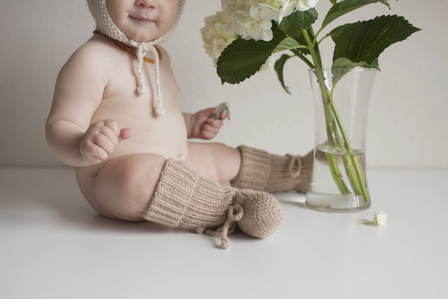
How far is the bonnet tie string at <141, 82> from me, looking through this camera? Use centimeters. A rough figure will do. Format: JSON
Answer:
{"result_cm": 93}
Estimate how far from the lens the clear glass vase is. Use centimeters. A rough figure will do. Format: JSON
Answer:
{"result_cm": 96}
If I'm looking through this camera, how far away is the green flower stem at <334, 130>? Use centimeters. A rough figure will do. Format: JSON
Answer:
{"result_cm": 95}
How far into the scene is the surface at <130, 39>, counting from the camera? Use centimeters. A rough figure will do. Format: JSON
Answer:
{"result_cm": 93}
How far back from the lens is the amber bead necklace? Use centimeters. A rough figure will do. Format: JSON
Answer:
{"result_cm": 95}
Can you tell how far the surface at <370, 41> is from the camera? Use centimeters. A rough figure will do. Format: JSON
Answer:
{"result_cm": 87}
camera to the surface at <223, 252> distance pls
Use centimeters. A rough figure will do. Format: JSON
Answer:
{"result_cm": 82}
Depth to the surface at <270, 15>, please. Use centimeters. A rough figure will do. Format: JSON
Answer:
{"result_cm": 82}
